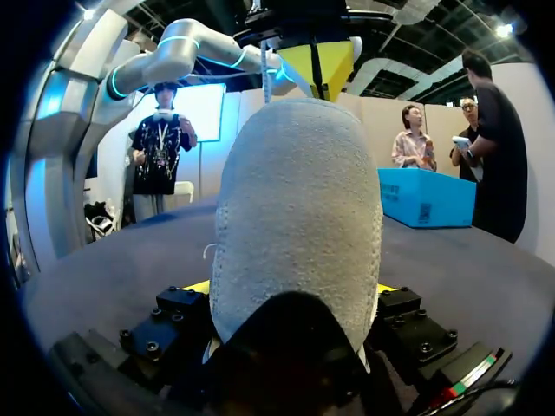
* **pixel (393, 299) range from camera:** 70 mm
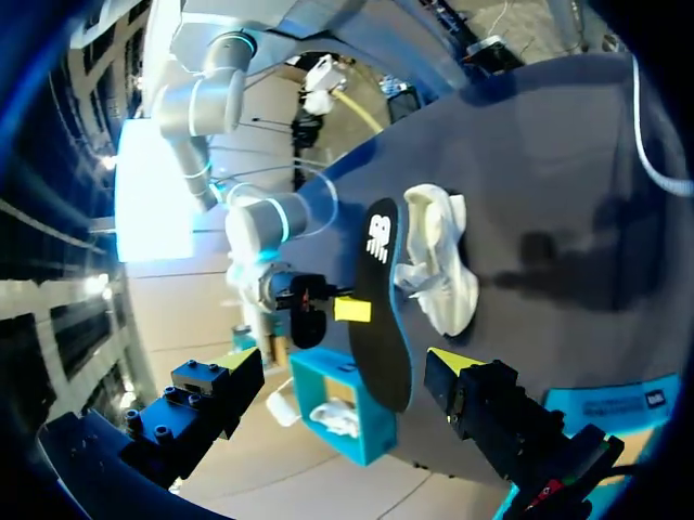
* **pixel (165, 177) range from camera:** 1150 mm
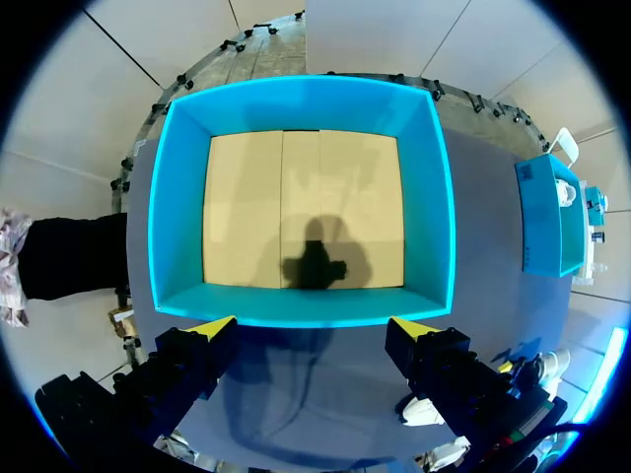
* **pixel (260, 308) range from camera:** 237 mm
